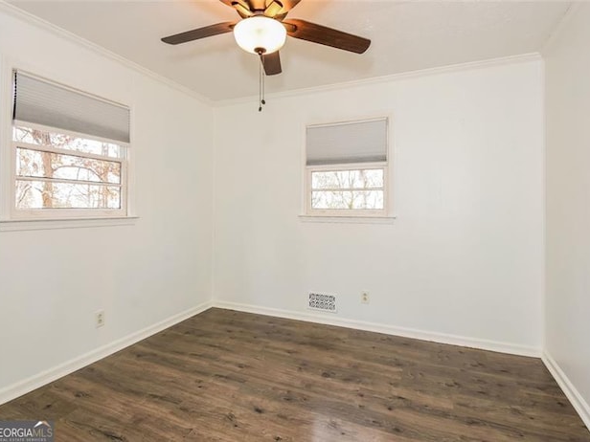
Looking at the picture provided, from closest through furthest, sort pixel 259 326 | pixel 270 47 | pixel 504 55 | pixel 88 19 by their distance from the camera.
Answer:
pixel 270 47 → pixel 88 19 → pixel 504 55 → pixel 259 326

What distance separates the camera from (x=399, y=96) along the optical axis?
3.04m

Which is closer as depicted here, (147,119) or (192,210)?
(147,119)

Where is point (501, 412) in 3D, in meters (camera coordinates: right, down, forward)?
(1.31, 1.22, 1.91)

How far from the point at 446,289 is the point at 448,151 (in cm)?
133

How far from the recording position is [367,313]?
126 inches

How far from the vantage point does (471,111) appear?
2790 mm

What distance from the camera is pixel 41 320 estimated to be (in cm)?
219

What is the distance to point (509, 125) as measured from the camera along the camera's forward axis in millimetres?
2678

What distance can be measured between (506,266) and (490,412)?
51.9 inches

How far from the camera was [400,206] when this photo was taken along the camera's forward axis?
3.05m

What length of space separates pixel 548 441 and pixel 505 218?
66.7 inches

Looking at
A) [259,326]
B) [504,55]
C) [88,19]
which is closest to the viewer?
[88,19]

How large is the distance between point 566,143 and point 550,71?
728 millimetres

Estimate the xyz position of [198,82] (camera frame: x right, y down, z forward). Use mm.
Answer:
(-1042, -1499, 3259)

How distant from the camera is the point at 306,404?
200 centimetres

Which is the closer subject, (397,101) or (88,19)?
(88,19)

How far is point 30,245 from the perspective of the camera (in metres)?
2.13

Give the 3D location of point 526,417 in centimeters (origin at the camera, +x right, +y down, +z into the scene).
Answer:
(144, 122, 186)

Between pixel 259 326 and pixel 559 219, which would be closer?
pixel 559 219

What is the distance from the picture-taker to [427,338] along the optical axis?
9.76ft

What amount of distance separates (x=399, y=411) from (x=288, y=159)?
2.64m

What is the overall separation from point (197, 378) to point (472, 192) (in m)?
2.85
